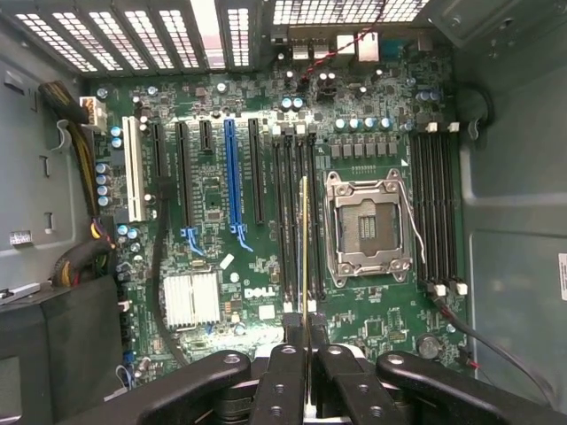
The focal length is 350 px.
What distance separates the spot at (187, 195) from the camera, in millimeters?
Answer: 296
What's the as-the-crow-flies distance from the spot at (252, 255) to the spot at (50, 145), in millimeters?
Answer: 172
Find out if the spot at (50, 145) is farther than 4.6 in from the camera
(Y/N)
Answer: Y.
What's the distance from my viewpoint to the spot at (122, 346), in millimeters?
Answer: 294
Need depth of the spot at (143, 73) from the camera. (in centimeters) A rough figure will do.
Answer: 29
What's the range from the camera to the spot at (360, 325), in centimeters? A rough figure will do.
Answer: 32
